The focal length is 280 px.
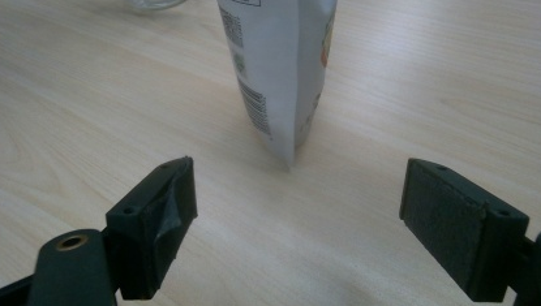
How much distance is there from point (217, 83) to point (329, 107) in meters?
0.091

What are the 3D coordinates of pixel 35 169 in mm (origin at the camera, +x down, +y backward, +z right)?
(11, -180, -150)

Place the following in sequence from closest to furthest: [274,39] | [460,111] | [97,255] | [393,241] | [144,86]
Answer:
[97,255] < [274,39] < [393,241] < [460,111] < [144,86]

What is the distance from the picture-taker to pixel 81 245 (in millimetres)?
61

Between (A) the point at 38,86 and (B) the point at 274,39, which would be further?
(A) the point at 38,86

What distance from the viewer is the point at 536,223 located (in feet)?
0.481

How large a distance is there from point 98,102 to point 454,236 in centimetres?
24.1

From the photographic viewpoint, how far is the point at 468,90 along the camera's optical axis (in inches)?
8.42

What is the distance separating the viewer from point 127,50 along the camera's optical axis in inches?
10.42

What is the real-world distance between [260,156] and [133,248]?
0.392 ft

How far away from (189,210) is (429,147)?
6.18 inches

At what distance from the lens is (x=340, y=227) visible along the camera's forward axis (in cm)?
14.9

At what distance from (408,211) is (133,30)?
1.000ft

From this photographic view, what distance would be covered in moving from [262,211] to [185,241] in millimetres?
43

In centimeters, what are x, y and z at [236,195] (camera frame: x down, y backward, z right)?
(2.5, -16.3, -1.9)

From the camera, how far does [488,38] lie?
0.258 metres

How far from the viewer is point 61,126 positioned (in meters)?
0.203

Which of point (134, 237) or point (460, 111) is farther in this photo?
point (460, 111)

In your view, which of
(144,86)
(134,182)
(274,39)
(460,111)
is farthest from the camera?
(144,86)

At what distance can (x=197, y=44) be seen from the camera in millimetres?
266

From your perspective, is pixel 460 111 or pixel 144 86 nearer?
pixel 460 111

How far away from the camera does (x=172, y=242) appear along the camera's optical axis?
79 millimetres

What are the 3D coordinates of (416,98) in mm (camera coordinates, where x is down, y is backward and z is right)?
(-41, -210, 109)
